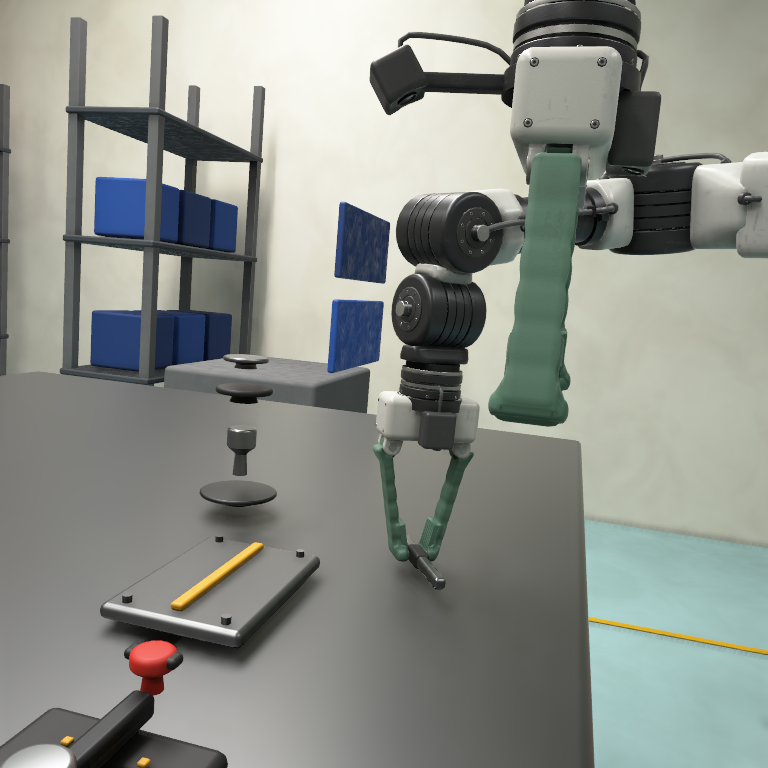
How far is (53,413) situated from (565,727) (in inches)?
47.38

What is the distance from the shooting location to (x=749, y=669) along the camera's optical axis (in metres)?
2.337

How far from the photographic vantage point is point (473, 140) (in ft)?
12.468

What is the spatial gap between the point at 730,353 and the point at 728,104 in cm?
123.0

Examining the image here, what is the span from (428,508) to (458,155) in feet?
10.530

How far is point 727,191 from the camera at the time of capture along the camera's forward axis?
2.374 ft

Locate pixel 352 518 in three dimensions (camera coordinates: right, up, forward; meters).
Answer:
(-0.040, -0.173, 0.901)

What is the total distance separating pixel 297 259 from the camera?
4.134m

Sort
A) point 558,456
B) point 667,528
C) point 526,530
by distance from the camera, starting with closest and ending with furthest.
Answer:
1. point 526,530
2. point 558,456
3. point 667,528

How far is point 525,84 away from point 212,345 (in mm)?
3608

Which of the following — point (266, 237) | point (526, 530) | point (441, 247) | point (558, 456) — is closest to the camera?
point (441, 247)

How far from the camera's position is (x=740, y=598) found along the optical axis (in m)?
2.932

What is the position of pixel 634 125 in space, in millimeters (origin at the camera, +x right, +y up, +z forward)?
(124, 128, 346)

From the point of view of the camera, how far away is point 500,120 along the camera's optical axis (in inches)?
147.75

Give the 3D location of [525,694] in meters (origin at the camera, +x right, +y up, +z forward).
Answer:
(0.106, -0.233, 0.528)

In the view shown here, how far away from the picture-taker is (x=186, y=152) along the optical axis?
3792 millimetres

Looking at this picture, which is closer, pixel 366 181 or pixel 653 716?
pixel 653 716

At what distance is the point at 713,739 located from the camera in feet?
6.334

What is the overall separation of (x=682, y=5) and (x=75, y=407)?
349.2cm

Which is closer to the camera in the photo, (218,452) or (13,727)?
(13,727)

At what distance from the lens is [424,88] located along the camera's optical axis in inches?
14.66

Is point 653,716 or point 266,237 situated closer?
point 653,716

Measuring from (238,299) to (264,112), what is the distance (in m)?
1.099
